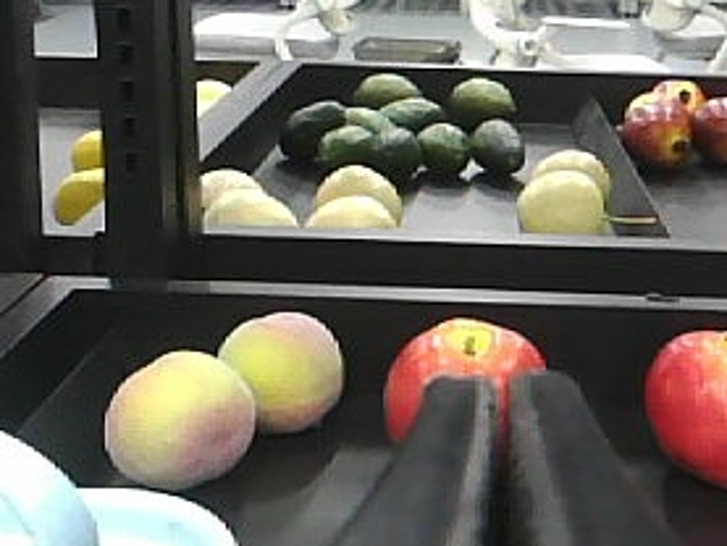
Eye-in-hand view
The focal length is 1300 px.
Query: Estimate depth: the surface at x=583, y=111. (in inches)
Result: It's about 61.7 inches away.
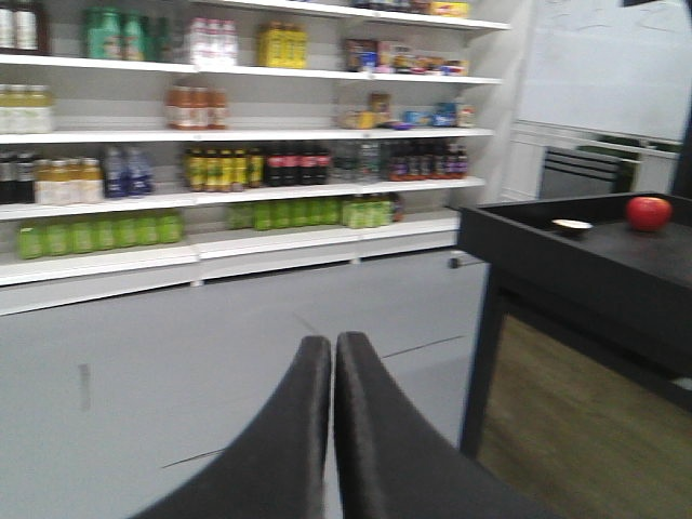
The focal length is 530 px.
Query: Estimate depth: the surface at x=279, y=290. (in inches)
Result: It's about 101.6 inches away.
